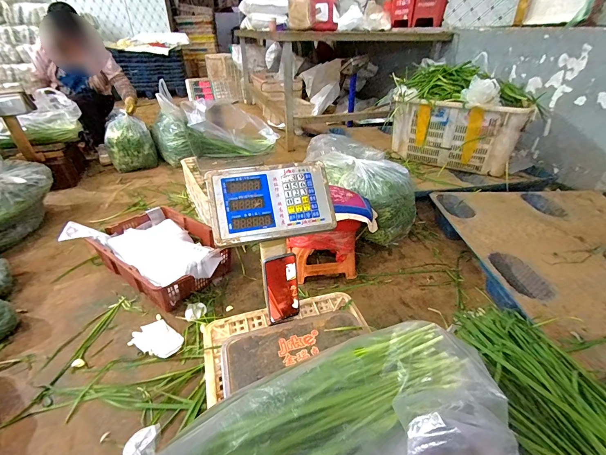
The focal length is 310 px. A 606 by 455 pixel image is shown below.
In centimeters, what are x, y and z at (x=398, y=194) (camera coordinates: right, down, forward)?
(35.3, -12.3, 115.3)

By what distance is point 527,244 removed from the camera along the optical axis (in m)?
1.068

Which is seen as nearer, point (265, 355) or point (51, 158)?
point (265, 355)

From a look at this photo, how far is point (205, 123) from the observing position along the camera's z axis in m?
1.218

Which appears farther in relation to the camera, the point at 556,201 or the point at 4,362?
the point at 556,201

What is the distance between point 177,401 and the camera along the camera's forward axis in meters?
0.778

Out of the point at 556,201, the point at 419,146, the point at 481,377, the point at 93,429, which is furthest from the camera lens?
the point at 419,146

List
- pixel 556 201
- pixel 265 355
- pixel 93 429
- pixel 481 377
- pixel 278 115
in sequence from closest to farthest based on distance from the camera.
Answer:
1. pixel 481 377
2. pixel 265 355
3. pixel 93 429
4. pixel 556 201
5. pixel 278 115

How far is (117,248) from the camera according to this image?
1.091 metres

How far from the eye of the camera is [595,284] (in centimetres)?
91.2

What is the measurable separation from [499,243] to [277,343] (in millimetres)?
877

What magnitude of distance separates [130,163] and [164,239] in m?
0.994

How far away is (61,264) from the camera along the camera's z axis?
1.190m

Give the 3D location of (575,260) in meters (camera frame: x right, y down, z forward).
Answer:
(0.881, 0.107, 1.009)

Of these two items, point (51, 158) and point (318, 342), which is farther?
point (51, 158)

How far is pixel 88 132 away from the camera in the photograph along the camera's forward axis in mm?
2016

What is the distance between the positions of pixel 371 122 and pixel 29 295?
6.873 ft

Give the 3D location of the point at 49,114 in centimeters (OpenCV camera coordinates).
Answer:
(-136.6, -60.6, 167.8)

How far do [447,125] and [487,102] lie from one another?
178 mm

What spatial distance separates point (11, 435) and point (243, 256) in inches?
29.66

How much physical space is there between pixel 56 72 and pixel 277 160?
1417 millimetres

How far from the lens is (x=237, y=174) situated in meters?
0.601

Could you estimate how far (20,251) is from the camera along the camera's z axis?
1283 millimetres
